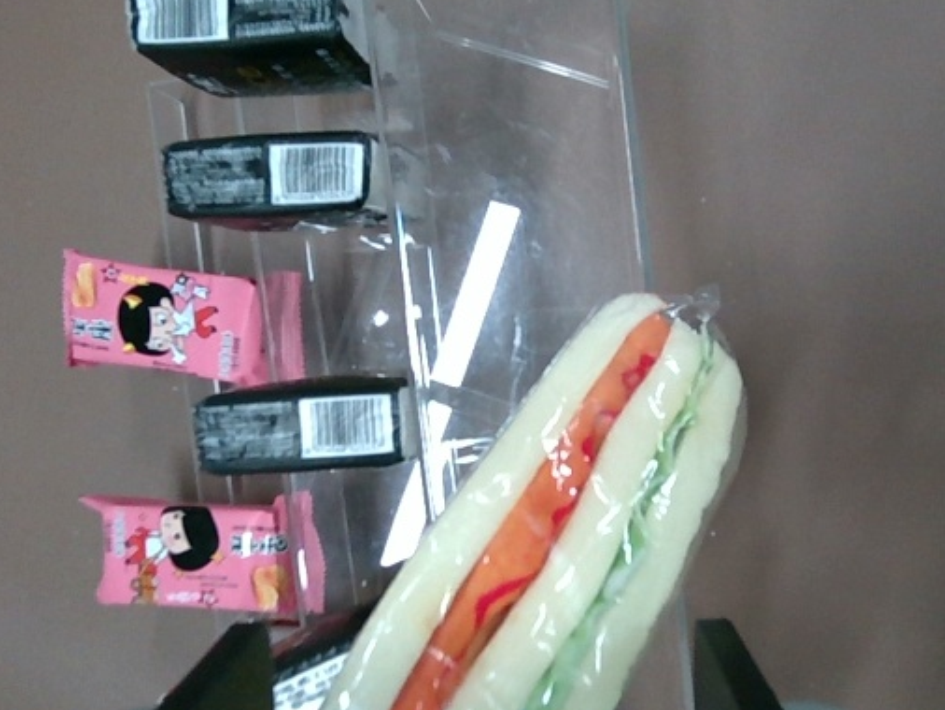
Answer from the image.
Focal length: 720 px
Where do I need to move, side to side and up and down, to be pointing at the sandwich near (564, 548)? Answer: 16 millimeters right and 16 millimeters up in the gripper's frame.
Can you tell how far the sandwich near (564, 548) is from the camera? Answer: Maybe 157 millimeters.
